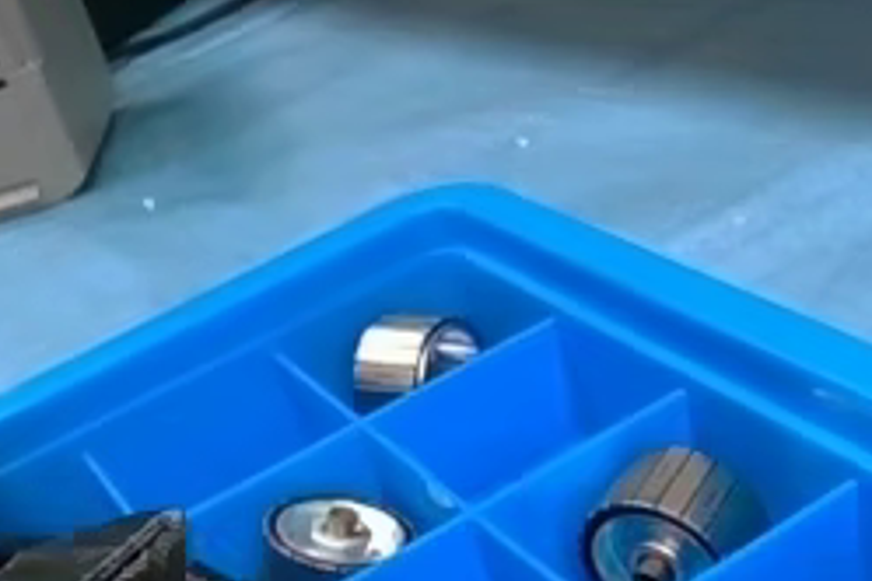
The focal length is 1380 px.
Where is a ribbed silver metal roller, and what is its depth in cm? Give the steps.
Location: (677, 509)
Edges: (592, 570), (730, 474)
Span in pixels = √((730 − 592)² + (570 − 474)²) = 168 px
Physical span ≈ 3.4 cm
Distance = focal length × physical span / span in pixels = 1380 × 3.4 / 168 = 27.9 cm
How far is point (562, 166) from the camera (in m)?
0.511
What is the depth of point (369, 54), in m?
0.691
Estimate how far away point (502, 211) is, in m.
0.359
